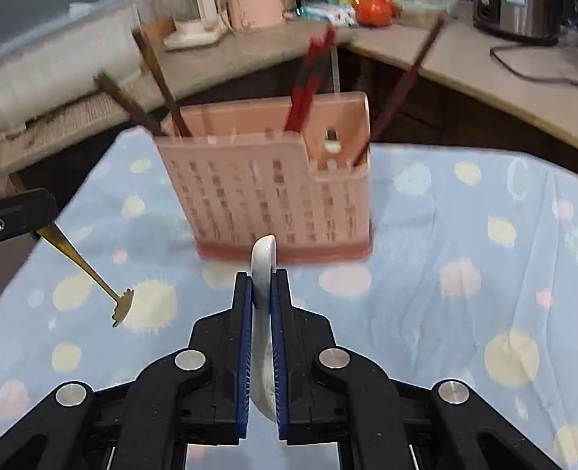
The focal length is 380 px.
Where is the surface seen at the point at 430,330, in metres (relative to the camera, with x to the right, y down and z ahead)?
(0.121, 0.084, 0.308)

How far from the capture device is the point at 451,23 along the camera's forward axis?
840mm

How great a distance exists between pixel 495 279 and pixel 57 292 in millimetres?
469

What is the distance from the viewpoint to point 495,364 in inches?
10.58

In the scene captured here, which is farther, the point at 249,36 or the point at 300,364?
the point at 249,36

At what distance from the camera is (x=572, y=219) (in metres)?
0.346

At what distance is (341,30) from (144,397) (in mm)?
881

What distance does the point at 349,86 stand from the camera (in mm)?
960

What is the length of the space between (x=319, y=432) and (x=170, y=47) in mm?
932

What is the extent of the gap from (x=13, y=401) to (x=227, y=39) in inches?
33.20

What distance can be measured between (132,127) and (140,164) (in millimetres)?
138

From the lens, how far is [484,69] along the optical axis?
61.8 cm

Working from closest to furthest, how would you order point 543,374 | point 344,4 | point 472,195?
point 543,374 → point 472,195 → point 344,4

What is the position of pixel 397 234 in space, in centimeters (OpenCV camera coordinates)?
(11.4, 0.1, 39.3)

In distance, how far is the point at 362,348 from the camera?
308 mm

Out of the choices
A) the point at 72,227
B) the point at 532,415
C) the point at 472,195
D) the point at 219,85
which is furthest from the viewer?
the point at 219,85

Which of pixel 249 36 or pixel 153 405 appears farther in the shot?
pixel 249 36

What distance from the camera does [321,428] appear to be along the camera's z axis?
0.067m

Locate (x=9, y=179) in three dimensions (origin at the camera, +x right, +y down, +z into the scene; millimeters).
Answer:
(-572, -98, 632)

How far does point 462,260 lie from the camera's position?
352 mm

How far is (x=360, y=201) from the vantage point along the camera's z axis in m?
0.333

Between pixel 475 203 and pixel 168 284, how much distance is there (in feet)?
1.131

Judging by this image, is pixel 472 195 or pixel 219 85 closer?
pixel 472 195
